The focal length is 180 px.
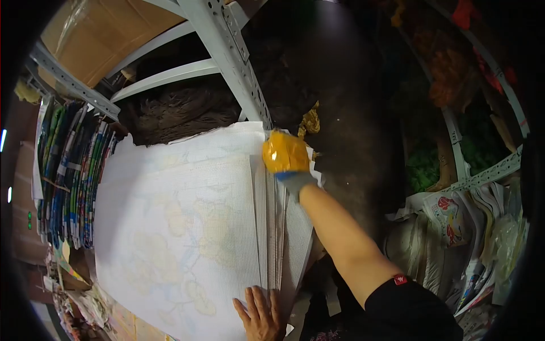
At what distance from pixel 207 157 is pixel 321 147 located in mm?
998

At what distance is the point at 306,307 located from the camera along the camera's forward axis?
846 mm

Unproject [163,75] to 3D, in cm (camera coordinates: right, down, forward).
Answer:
(-20.0, -19.7, 25.3)

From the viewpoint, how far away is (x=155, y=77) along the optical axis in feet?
0.848

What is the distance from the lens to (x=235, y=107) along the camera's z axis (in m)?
0.356

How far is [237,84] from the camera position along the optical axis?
9.80 inches

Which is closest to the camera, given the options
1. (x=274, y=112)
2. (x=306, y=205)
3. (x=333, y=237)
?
(x=333, y=237)

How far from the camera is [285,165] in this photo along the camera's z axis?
0.303 meters

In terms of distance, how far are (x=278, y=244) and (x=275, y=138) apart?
0.652ft

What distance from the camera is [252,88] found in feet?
0.930

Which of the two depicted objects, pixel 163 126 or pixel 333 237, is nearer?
pixel 333 237

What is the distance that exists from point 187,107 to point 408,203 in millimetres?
955

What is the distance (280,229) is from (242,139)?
0.199m

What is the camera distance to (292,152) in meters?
0.307

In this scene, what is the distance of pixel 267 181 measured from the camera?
341mm

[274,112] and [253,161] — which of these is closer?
[253,161]

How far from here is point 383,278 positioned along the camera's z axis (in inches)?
6.03

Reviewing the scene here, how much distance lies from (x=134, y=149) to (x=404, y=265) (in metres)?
1.230

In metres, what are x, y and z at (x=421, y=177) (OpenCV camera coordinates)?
(0.859, 0.003, 0.681)

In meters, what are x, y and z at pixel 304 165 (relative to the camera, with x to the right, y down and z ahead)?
(0.067, -0.020, 0.306)

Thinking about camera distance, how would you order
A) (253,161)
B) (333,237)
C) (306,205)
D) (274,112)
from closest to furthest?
(333,237) < (306,205) < (253,161) < (274,112)

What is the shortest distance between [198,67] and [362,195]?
44.26 inches

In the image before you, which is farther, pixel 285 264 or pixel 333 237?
pixel 285 264
